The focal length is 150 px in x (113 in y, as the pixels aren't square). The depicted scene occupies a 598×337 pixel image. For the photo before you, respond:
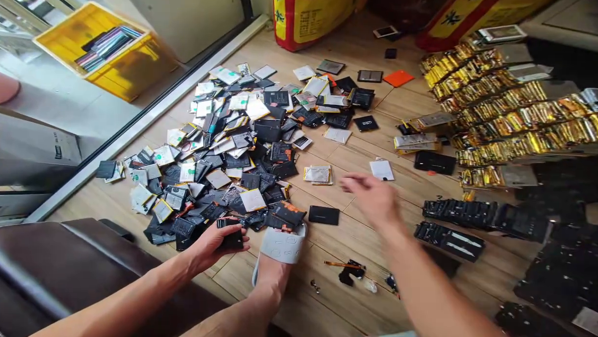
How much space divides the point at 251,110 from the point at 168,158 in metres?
0.38

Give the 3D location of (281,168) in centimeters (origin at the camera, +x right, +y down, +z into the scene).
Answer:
(-5.7, 0.2, 49.3)

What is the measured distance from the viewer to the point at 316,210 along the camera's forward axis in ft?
1.65

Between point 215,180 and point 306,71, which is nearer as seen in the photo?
point 215,180

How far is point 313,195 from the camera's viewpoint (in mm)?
515

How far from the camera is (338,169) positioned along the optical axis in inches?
21.15

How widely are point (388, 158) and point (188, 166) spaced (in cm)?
67.9

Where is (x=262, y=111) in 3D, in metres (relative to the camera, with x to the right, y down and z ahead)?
(-0.118, -0.238, 0.466)

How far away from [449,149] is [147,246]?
109.8 centimetres

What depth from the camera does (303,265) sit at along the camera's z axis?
470 mm

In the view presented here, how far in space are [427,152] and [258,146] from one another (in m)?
0.55

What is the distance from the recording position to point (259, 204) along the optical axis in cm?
45.6

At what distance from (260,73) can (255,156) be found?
0.46m

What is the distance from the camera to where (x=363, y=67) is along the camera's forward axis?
610 mm

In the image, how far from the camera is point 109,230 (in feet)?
1.31

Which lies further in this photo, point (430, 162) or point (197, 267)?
point (430, 162)

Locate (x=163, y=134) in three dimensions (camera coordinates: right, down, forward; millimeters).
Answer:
(-548, -182, 522)

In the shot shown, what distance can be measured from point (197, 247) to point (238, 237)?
10.7 centimetres

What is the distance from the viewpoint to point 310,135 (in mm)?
547

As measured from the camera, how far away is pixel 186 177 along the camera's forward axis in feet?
1.53

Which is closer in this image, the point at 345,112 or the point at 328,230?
the point at 328,230
